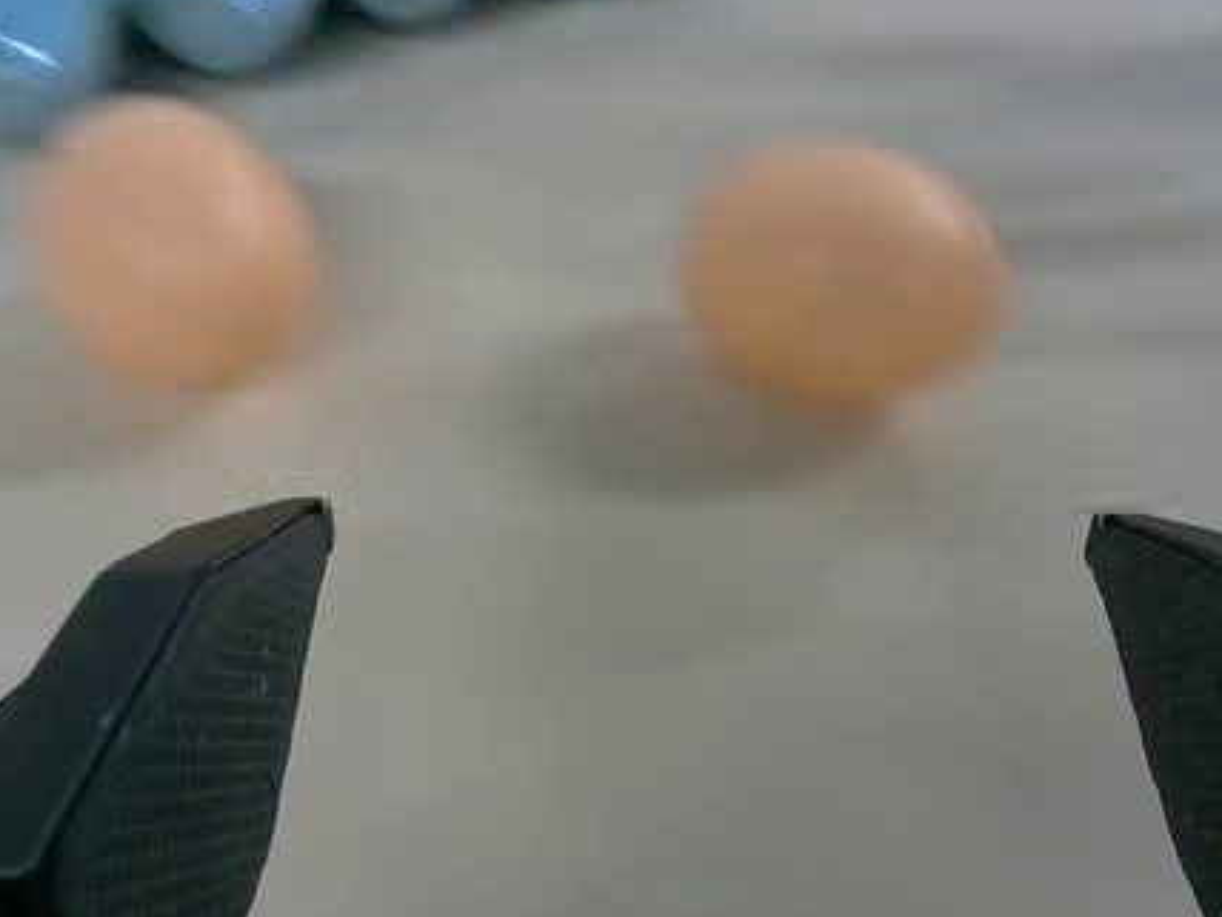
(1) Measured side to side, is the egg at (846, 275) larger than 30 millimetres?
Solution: yes
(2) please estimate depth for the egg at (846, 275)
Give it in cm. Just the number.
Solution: 16
